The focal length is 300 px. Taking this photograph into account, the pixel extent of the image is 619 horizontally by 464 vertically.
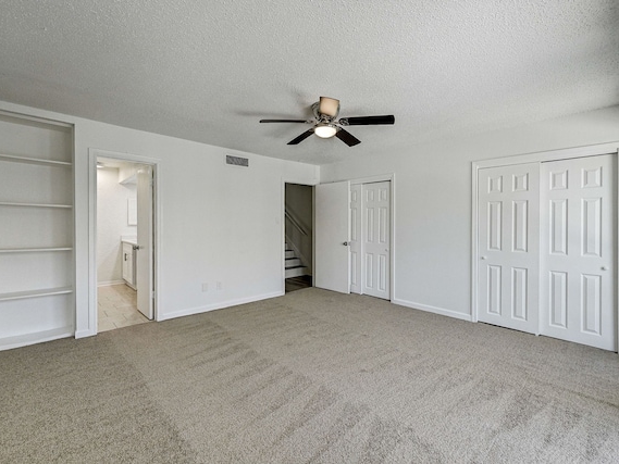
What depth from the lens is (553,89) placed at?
99.7 inches

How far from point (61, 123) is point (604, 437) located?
202 inches

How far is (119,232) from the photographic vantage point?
20.7 ft

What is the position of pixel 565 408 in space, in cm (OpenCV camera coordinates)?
(173, 119, 205)

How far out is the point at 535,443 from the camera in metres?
1.71

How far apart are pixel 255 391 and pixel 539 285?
3.20 meters

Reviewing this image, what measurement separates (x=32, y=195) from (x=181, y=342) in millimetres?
2274

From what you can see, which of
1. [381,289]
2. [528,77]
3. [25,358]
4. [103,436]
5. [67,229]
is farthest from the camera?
[381,289]

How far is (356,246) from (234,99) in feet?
10.6

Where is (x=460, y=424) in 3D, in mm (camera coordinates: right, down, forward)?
(932, 1186, 1862)

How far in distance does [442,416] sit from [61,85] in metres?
3.79

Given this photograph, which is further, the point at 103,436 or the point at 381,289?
the point at 381,289

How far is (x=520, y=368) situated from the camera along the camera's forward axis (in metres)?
2.59

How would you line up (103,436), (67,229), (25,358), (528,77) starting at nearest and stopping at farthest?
(103,436)
(528,77)
(25,358)
(67,229)

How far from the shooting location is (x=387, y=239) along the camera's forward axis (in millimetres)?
4741

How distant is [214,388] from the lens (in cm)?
225

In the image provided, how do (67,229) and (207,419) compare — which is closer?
(207,419)

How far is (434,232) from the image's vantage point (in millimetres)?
4165

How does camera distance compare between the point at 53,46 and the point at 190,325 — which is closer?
the point at 53,46

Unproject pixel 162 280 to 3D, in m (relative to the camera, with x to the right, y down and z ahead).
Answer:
(-1.89, 0.63, 3.86)

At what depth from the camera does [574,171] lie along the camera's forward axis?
312 cm

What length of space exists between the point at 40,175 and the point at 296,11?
335 centimetres

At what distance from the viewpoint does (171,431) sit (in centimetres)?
179
